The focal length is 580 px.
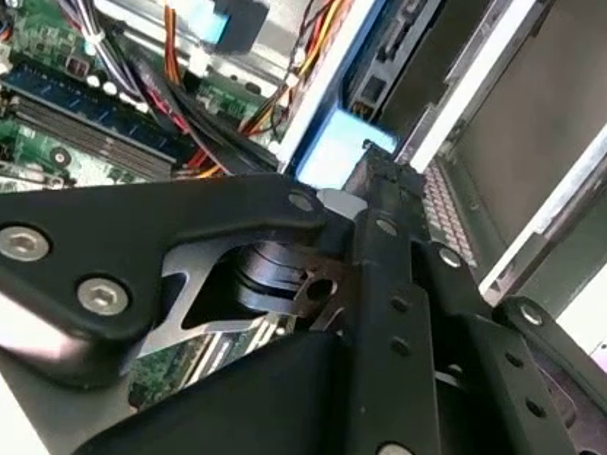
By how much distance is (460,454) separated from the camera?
77 millimetres

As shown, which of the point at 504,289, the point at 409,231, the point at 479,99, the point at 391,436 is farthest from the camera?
the point at 479,99

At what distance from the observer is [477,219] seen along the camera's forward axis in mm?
262

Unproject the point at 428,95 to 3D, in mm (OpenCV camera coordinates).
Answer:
(38, -40, 175)

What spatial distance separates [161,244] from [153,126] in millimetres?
248

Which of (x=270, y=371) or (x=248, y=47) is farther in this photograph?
(x=248, y=47)

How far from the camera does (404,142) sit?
0.594ft

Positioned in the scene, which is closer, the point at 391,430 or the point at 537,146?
the point at 391,430

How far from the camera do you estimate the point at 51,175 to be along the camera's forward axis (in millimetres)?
339

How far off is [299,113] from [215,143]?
8.2cm

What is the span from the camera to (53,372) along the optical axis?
70 mm

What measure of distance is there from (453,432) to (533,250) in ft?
0.37

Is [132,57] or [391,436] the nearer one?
[391,436]

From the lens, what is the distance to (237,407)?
0.228 ft

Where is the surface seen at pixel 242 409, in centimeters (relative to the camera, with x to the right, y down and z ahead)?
(-0.7, 2.2, 7.0)

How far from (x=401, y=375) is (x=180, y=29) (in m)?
0.27

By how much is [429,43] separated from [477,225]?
0.11 metres

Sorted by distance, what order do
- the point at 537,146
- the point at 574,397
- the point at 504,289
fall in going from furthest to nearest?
1. the point at 537,146
2. the point at 504,289
3. the point at 574,397

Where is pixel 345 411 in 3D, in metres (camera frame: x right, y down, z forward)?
(0.005, 0.022, 0.069)

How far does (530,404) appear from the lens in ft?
0.27

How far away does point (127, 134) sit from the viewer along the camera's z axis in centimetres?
31.6

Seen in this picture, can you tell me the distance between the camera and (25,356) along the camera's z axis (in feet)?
0.23
